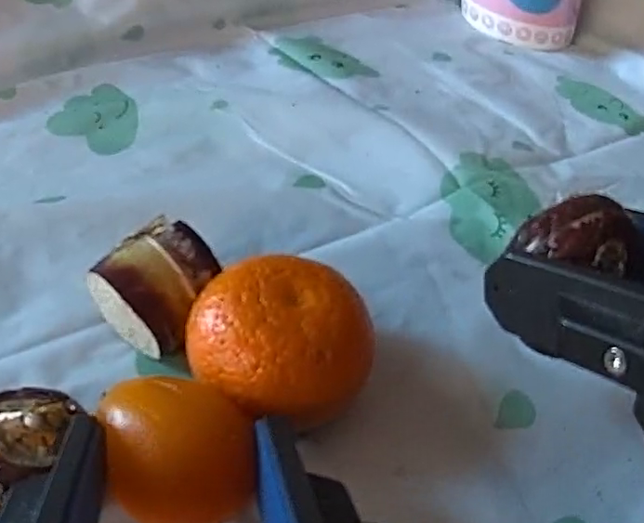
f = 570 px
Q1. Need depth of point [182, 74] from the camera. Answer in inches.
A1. 11.1 inches

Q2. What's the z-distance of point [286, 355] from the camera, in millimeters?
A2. 123 millimeters

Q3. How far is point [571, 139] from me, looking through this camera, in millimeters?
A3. 265 millimeters

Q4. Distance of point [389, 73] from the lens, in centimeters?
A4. 29.7 centimeters

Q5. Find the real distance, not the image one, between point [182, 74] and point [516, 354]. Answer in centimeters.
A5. 21.6 centimeters

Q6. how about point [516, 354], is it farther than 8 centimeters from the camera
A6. yes

